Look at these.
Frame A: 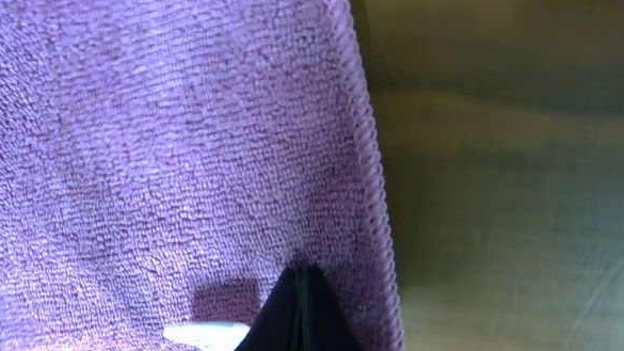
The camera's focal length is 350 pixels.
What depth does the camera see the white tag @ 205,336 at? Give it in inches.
Close to 3.9 in.
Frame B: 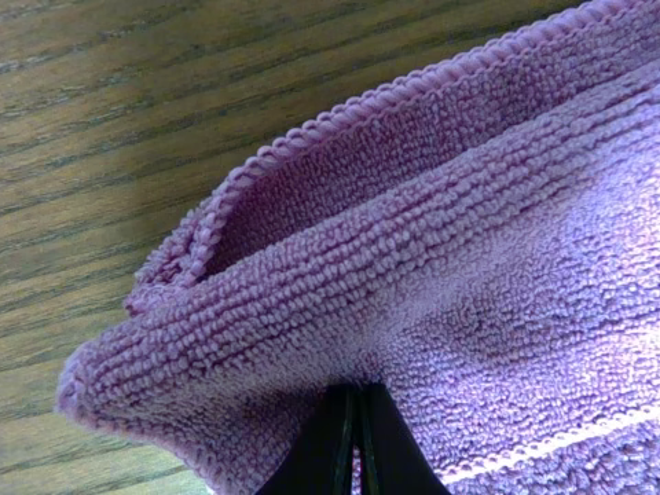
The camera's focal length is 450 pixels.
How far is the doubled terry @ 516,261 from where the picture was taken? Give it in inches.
The depth is 3.0 in.
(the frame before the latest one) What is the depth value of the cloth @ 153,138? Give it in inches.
It's about 3.4 in away.
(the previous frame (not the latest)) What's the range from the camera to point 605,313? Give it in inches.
That's 3.6 in.
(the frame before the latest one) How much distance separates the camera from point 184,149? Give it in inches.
Close to 3.4 in.
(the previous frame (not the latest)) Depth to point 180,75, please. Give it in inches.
3.2 in, roughly.
